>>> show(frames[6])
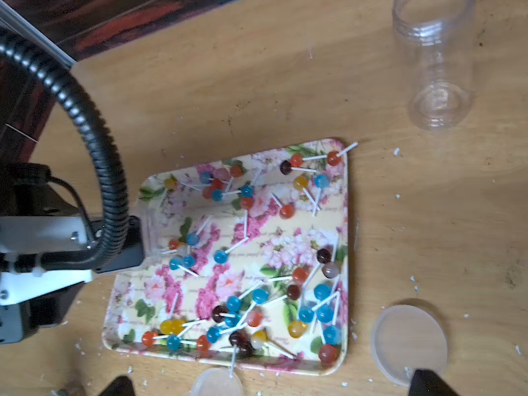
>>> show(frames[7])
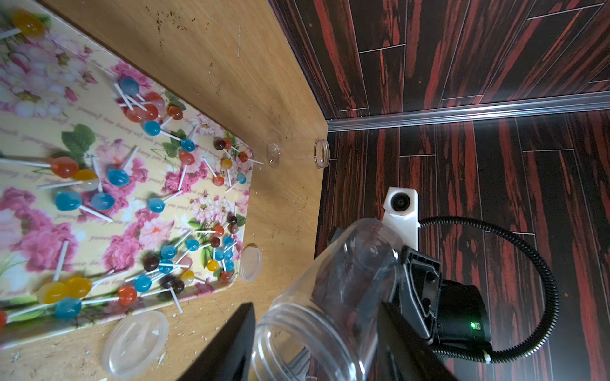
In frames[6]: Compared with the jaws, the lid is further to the right in the image.
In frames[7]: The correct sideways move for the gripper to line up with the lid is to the left.
